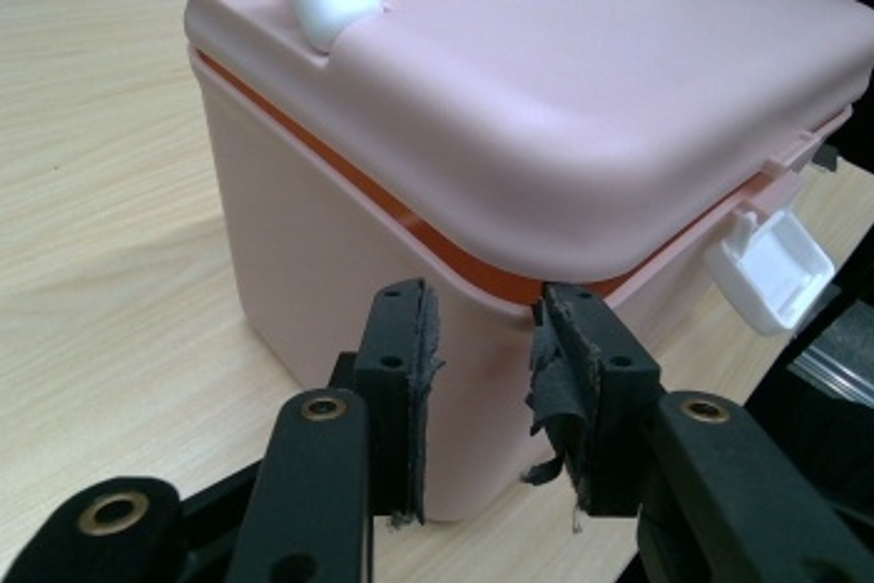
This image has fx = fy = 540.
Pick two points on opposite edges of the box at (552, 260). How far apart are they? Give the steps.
True size: about 21.4 cm
Edges: (235, 260), (820, 260)
Apparent size = 820 - 235 = 585 px
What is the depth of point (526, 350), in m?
0.109
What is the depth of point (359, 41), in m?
0.101
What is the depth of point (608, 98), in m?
0.098
